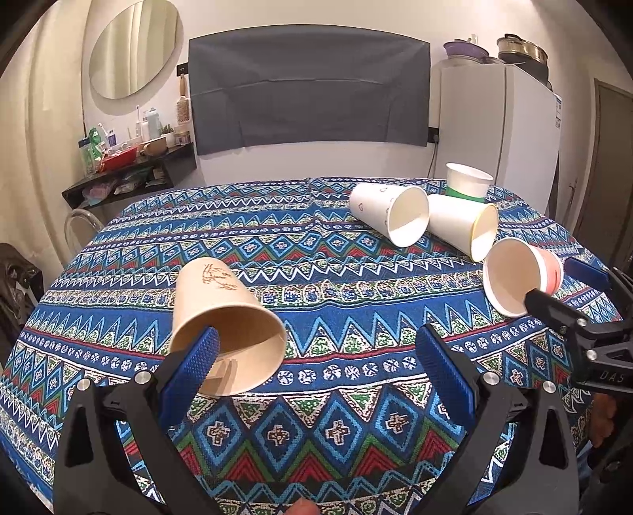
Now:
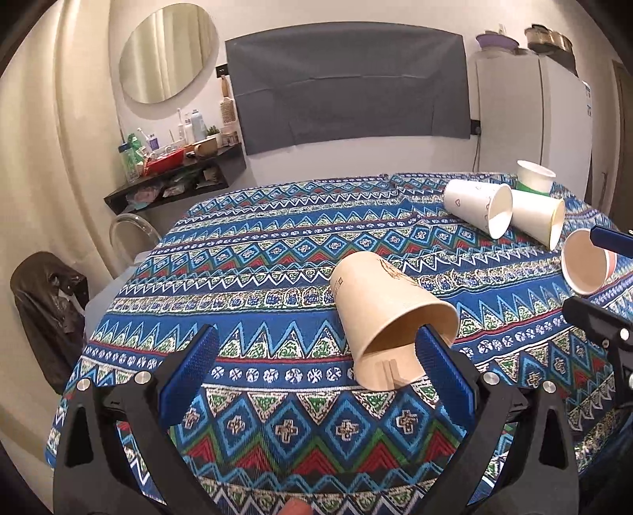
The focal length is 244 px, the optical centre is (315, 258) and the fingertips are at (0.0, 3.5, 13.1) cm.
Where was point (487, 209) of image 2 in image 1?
[386, 214]
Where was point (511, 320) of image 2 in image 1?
[384, 344]
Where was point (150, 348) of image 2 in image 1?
[59, 334]
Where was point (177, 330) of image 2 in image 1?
[79, 320]
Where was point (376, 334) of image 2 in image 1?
[175, 334]
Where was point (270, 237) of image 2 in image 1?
[172, 240]
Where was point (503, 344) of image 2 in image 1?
[362, 372]
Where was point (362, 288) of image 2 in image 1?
[183, 290]
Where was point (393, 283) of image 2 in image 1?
[202, 286]
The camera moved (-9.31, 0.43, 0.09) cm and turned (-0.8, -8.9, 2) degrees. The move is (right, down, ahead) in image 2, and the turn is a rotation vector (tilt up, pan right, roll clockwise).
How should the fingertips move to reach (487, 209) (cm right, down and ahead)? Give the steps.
Same point in image 1: (386, 214)
Lens distortion: too large to triangulate
Depth ≈ 23.4 cm
Right of the camera ≈ 20.5 cm
Down from the camera ≈ -5.8 cm
From the fingertips = (right, down, depth) - fingertips = (20.5, -5.8, 23.4) - (0.0, 3.5, 13.1) = (20.5, -9.3, 10.3) cm
If I closed now, would that point be between the fingertips? no
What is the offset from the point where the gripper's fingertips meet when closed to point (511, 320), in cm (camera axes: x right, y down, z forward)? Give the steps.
Same point in image 1: (384, 344)
Lens distortion: too large to triangulate
Depth ≈ 15.6 cm
Right of the camera ≈ 17.1 cm
Down from the camera ≈ 5.4 cm
From the fingertips = (right, down, depth) - fingertips = (17.1, 5.4, 15.6) - (0.0, 3.5, 13.1) = (17.1, 1.9, 2.5) cm
If I closed now, would that point be between the fingertips? no
